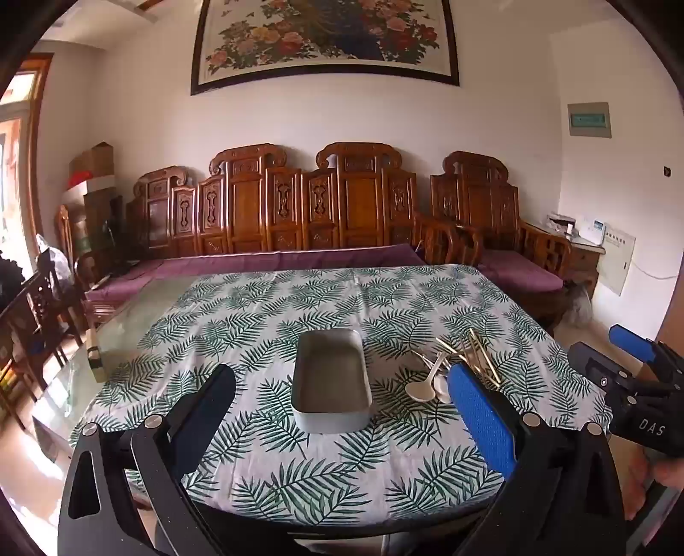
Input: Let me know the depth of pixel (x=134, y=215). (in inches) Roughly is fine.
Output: 58in
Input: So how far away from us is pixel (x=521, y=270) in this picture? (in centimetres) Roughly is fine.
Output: 119cm
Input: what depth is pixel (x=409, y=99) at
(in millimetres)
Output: 1310mm
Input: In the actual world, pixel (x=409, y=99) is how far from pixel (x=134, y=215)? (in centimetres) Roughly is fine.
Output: 210cm
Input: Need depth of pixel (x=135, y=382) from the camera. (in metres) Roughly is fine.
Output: 0.42m
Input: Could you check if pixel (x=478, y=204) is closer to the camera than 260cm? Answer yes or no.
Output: Yes
